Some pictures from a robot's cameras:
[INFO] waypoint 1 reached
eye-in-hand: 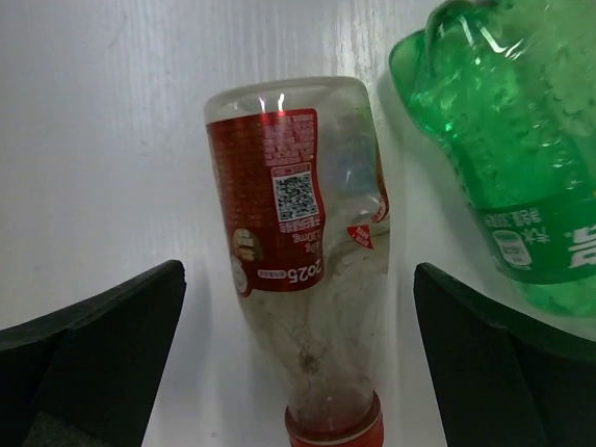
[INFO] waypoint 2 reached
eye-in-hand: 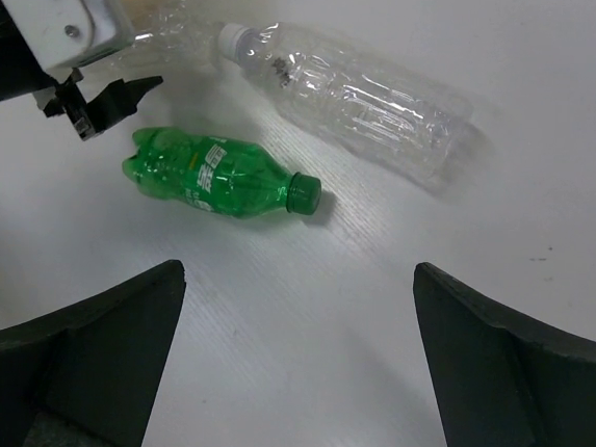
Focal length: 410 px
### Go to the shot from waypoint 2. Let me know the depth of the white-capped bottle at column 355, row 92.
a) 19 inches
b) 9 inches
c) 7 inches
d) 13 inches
d

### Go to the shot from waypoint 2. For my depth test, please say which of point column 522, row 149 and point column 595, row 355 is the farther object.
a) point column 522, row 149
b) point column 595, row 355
a

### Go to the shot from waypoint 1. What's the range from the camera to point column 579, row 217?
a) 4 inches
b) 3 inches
a

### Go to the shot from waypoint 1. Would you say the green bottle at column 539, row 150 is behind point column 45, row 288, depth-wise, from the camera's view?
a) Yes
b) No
b

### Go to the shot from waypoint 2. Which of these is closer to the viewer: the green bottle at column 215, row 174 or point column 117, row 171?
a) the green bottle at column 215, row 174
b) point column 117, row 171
a

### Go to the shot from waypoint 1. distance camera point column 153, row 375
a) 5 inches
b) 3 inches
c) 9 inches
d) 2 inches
a

